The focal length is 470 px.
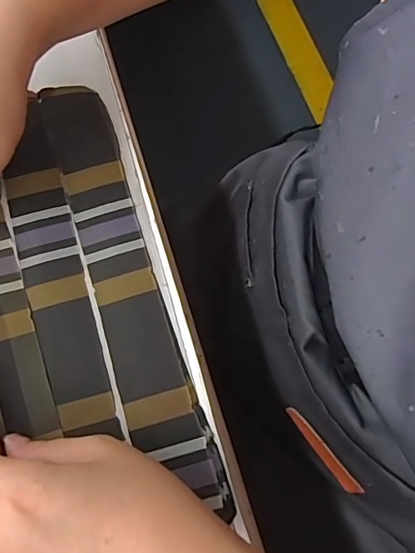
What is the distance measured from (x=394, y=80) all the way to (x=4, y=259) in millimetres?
215

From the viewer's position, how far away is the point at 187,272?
1.467 ft

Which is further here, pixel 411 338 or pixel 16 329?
pixel 16 329

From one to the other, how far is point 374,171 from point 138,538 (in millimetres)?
175

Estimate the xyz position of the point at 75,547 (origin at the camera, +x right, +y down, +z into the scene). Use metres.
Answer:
(-0.049, 0.096, 0.169)

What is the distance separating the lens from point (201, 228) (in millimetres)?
456

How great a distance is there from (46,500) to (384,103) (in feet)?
0.690

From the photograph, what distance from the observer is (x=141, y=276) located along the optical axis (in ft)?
0.866

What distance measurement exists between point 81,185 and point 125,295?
0.240 ft

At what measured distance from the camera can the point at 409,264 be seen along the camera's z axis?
229mm

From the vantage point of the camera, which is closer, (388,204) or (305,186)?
(388,204)

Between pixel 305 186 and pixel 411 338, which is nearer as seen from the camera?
pixel 411 338

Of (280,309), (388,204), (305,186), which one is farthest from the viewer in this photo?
(305,186)

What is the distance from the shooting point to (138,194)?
0.277m

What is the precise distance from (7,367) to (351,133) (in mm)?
210

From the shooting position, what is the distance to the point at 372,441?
1.041 ft

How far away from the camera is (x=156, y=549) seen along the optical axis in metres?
0.169

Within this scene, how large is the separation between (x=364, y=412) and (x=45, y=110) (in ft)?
0.911

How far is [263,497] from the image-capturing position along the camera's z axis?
46.5 cm

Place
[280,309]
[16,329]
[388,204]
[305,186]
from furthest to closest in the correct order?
[305,186] → [280,309] → [16,329] → [388,204]

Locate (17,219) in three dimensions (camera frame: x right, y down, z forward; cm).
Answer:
(-11.4, -3.5, 26.7)

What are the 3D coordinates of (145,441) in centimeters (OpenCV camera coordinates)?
(-3.3, 8.2, 24.3)

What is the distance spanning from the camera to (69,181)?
0.896 ft
